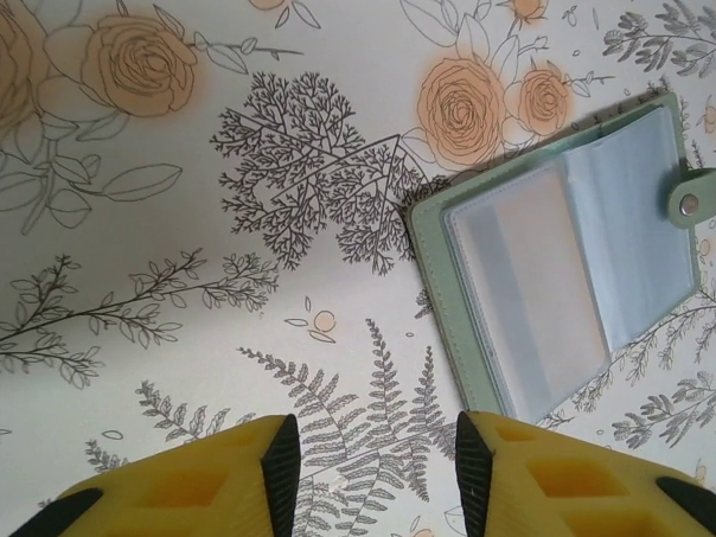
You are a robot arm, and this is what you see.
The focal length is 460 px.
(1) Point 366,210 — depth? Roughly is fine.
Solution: About 16cm.
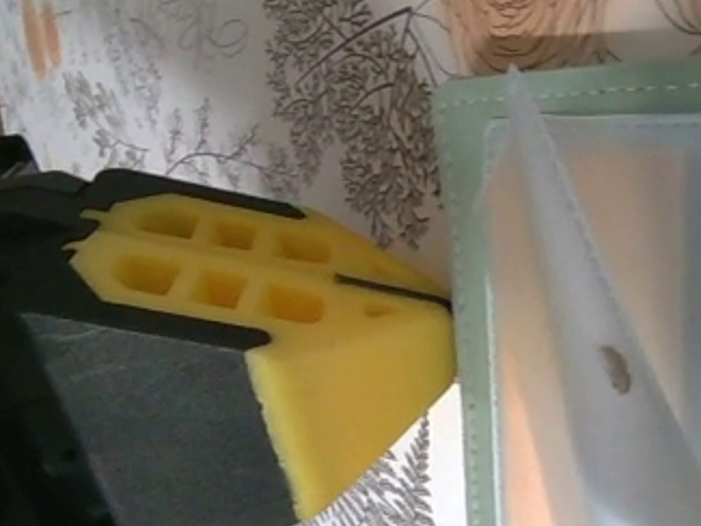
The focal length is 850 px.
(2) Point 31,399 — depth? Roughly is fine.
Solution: About 14cm.
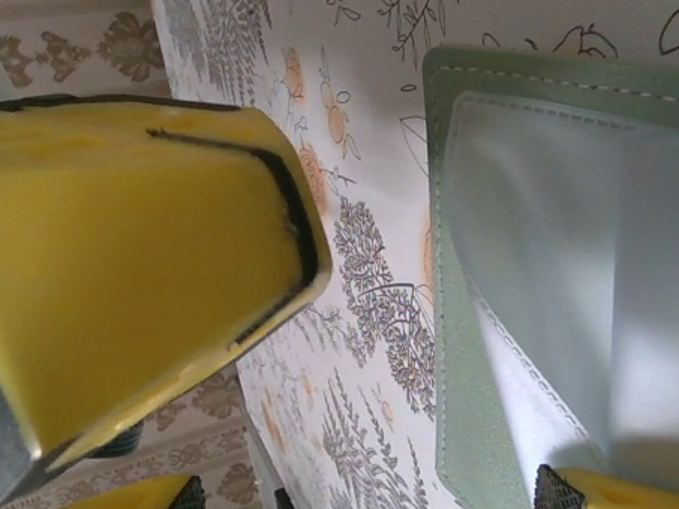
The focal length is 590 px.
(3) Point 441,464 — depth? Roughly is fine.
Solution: About 17cm.
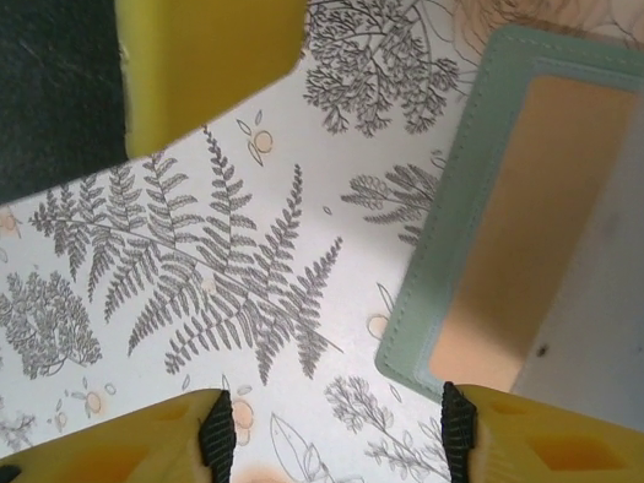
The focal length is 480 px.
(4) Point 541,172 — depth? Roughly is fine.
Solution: About 12cm.
